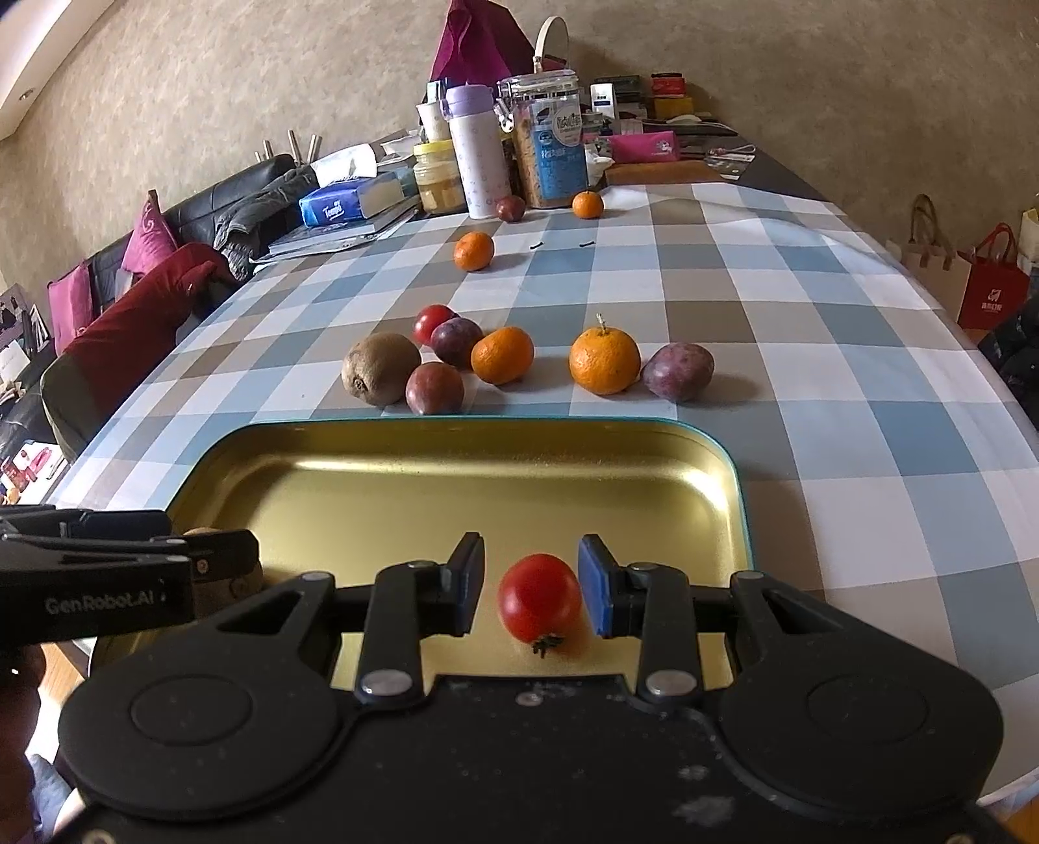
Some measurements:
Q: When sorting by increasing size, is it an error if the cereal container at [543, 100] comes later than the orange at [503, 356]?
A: No
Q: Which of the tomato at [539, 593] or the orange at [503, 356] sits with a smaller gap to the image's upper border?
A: The orange
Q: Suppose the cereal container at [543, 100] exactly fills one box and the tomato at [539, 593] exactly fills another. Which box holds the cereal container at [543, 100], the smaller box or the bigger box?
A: The bigger box
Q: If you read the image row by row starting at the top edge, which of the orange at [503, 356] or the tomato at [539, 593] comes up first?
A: The orange
